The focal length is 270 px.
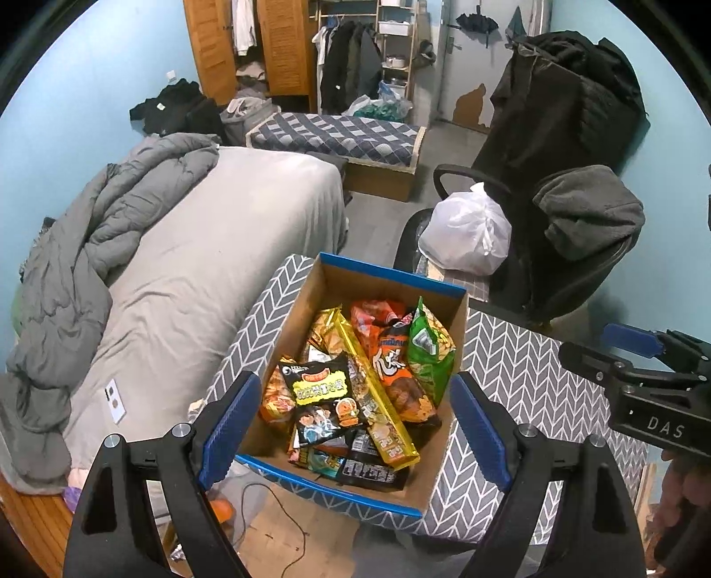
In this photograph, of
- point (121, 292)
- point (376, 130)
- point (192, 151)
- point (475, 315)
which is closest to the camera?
point (475, 315)

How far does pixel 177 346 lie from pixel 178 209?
0.688 metres

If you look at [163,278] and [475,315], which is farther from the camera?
[163,278]

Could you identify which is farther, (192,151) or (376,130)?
(376,130)

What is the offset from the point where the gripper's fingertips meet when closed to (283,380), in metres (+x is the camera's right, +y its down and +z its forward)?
(-0.085, 0.065, 0.184)

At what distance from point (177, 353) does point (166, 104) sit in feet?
5.402

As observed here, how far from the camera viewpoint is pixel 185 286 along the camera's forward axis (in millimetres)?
793

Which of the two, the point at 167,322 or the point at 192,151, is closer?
the point at 167,322

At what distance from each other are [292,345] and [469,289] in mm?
527

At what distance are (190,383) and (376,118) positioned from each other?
6.302ft

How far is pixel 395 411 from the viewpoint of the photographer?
318 mm

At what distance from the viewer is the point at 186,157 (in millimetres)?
1037

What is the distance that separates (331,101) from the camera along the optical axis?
5.668 feet

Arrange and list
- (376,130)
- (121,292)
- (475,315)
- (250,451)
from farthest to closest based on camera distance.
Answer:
(376,130) → (121,292) → (475,315) → (250,451)

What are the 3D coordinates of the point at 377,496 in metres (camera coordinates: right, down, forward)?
(0.032, 0.255, 0.283)

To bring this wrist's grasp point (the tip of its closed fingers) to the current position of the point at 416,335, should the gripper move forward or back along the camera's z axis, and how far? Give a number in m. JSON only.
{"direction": "forward", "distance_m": 0.175}

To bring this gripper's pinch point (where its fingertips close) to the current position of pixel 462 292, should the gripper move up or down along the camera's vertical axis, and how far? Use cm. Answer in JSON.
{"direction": "up", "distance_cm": 4.3}

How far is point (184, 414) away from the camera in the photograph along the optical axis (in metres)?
0.615

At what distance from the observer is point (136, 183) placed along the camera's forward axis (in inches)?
34.51

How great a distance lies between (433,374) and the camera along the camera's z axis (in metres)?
0.320

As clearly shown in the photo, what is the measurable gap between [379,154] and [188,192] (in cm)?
104.1

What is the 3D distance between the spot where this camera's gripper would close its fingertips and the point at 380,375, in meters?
0.215

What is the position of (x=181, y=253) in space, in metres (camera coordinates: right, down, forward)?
(-0.646, -0.171, 0.869)

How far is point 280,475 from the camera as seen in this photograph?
24.6cm

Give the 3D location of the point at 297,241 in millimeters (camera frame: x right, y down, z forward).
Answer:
(-213, -219, 1013)

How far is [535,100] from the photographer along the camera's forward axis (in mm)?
579

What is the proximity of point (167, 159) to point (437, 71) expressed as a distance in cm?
231.0
